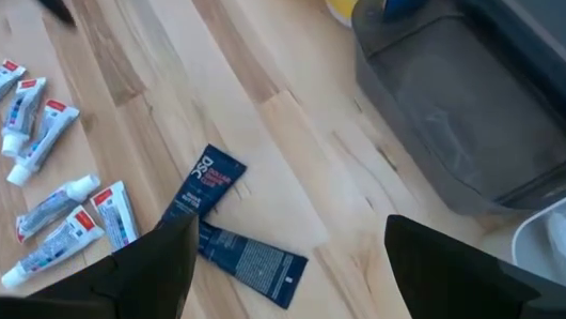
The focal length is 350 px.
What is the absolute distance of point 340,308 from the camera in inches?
11.43

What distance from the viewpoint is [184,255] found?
3.53 inches

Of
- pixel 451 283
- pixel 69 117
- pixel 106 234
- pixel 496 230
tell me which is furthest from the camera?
pixel 69 117

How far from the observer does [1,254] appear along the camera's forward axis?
0.337m

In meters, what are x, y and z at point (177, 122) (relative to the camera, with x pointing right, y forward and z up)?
(-0.111, 0.361, 0.039)

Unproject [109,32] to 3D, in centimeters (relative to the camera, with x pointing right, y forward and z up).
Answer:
(-21.0, 40.9, 15.3)

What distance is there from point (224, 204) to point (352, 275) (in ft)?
0.431

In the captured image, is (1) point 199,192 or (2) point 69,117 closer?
(1) point 199,192

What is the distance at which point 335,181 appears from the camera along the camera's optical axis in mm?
324

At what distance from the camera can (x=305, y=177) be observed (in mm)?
328

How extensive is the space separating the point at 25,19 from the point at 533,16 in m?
0.566

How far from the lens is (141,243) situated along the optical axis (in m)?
0.079

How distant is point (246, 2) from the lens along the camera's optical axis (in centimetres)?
39.7

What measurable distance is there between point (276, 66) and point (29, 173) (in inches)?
11.30

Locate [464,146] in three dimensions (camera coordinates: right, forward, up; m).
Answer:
(0.161, 0.321, 0.012)

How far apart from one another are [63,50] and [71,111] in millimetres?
93

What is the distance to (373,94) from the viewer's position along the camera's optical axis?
321mm

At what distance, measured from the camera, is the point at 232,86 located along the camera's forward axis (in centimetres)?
36.7

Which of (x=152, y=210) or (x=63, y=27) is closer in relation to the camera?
(x=152, y=210)

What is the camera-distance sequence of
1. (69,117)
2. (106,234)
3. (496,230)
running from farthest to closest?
(69,117), (106,234), (496,230)

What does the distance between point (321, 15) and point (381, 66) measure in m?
0.088

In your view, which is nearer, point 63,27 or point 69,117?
point 69,117

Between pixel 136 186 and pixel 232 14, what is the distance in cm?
21.8
